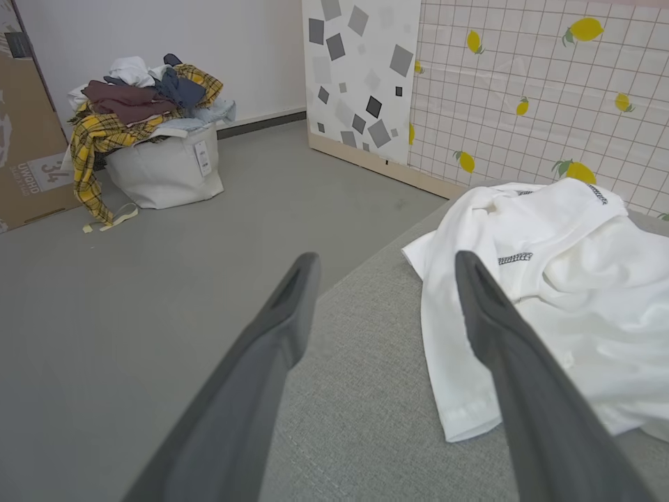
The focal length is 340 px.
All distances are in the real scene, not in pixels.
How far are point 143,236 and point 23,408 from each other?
55.6 cm

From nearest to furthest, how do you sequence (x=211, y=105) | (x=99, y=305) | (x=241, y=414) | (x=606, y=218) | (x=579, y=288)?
(x=241, y=414), (x=579, y=288), (x=606, y=218), (x=99, y=305), (x=211, y=105)

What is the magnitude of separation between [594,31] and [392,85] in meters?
0.60

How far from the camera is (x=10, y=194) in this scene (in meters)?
1.12

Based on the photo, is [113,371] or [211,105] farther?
[211,105]

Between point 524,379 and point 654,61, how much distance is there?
985 millimetres

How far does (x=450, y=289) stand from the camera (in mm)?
257

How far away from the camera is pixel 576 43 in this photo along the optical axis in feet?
2.37

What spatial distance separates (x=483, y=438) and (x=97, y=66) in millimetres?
1644

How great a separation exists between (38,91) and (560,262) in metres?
1.38

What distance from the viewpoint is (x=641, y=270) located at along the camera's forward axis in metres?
0.22

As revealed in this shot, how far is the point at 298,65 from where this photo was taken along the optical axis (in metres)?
1.77

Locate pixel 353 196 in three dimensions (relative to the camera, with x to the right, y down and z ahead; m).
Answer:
(0.071, -0.205, 1.256)

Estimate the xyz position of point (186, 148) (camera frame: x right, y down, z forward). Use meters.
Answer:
(-0.465, -0.328, 1.111)

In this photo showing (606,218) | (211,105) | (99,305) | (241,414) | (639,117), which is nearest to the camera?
(241,414)

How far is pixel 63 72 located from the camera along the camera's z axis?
122.2 cm

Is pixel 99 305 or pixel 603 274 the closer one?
pixel 603 274

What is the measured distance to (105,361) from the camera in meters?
0.76

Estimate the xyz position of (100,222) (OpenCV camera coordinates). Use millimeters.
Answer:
(-770, -98, 1191)

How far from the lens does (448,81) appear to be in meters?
0.99

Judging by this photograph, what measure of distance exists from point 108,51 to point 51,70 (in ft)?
0.64

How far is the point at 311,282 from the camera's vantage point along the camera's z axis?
0.329 ft

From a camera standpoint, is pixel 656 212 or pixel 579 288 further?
pixel 656 212
